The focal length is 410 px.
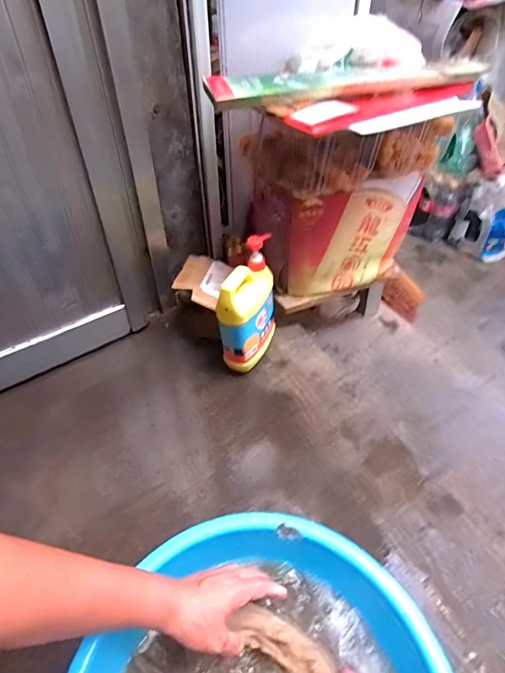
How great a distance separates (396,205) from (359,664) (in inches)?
30.22

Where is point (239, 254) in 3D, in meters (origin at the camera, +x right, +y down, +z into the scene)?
(-0.033, -0.204, 1.002)

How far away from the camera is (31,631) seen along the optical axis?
29.4 cm

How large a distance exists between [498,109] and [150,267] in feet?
4.568

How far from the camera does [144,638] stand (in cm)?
48.5

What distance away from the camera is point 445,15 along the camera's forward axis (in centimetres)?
133.3

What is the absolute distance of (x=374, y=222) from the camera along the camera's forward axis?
0.848 metres

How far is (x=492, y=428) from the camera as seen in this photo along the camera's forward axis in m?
0.920

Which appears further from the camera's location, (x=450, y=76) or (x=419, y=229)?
(x=419, y=229)

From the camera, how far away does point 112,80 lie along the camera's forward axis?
0.707 m

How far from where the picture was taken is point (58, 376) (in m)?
0.890

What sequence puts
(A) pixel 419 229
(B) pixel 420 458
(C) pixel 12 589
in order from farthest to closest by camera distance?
(A) pixel 419 229 → (B) pixel 420 458 → (C) pixel 12 589

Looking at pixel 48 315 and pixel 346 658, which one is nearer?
pixel 346 658

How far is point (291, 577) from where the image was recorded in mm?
521

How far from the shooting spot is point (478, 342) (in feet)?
3.955

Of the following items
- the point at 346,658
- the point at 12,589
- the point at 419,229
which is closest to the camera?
the point at 12,589

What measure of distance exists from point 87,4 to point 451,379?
1067mm

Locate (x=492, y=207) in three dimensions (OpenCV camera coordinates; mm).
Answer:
(874, -468, 1474)

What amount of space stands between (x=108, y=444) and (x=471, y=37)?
1.845 metres

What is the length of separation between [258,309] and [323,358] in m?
0.209

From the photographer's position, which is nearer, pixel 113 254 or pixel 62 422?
pixel 62 422

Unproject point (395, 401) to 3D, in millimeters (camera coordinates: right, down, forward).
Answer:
(333, 151, 943)

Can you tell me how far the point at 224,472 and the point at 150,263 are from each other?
1.620 ft
